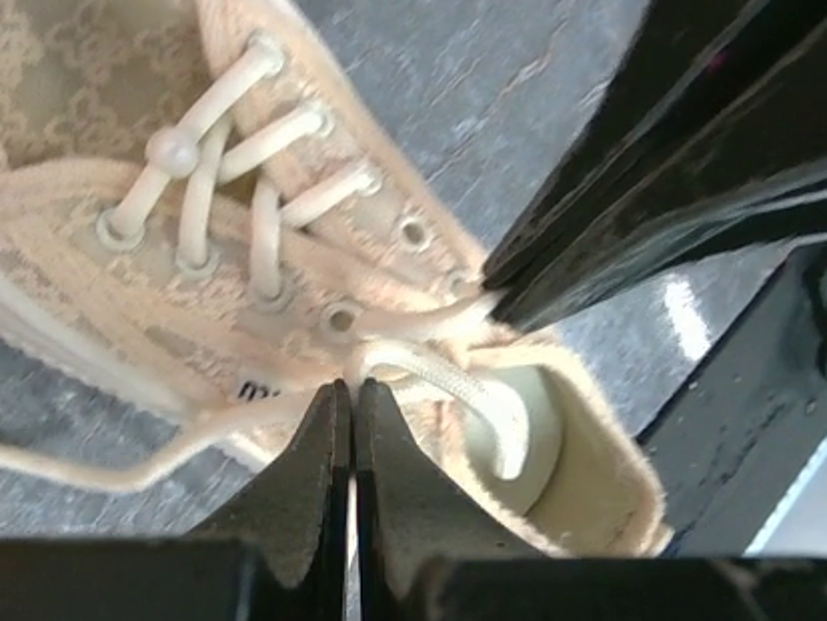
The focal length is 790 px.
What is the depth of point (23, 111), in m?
0.152
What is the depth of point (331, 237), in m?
0.161
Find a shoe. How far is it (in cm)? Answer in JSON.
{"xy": [13, 41], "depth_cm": 14.5}
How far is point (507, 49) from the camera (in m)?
0.260
